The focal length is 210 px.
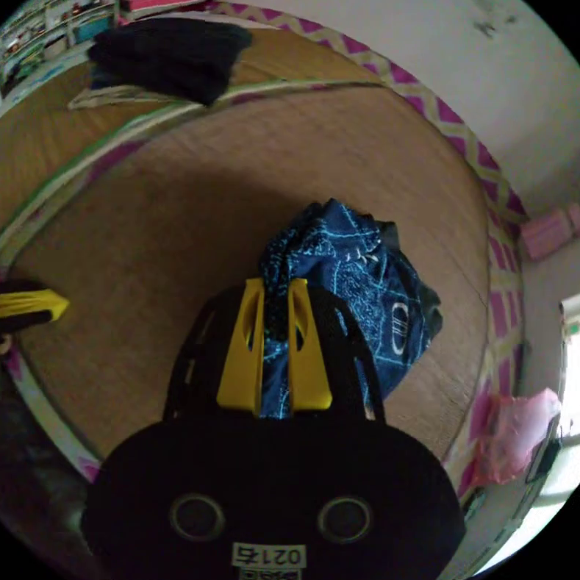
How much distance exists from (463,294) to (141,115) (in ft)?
2.914

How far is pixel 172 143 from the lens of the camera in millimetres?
280

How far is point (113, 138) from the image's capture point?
0.242m

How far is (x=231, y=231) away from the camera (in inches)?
11.04

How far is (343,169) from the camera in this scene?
40.0 centimetres

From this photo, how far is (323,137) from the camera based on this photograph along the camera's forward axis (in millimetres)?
411

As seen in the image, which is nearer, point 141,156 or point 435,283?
point 141,156

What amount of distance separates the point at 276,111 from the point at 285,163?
19.8cm

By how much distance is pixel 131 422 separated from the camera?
0.597 feet

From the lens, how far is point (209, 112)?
1.065 ft

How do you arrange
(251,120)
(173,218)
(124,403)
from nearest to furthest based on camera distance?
(124,403)
(173,218)
(251,120)

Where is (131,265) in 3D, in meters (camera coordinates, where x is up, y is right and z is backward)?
(0.030, -0.208, -0.223)

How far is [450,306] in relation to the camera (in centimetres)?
41.5

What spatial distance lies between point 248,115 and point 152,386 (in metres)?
0.533

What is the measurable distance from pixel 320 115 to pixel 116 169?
508 mm

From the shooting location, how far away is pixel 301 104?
434 mm

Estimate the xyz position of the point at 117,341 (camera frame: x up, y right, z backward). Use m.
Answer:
(-0.066, -0.210, -0.198)

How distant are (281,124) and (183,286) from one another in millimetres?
410

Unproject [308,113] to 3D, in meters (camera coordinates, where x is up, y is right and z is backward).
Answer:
(0.460, 0.055, -0.427)

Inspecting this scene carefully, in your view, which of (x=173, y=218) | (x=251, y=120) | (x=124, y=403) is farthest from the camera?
(x=251, y=120)

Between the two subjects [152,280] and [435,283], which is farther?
[435,283]

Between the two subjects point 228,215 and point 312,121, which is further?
point 312,121

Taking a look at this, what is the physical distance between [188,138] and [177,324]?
331mm
